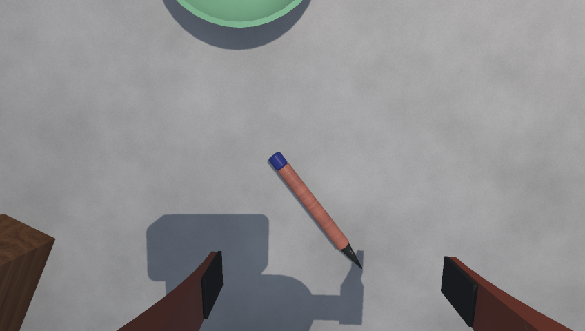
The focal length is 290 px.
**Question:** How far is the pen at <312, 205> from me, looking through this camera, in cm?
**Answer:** Around 18.8 cm.

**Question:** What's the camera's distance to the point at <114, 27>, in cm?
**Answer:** Around 18.3 cm.

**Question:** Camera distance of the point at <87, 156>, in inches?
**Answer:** Around 7.8 in.

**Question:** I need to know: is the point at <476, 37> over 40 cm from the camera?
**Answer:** No.

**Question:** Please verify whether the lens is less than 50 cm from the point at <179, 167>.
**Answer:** Yes.

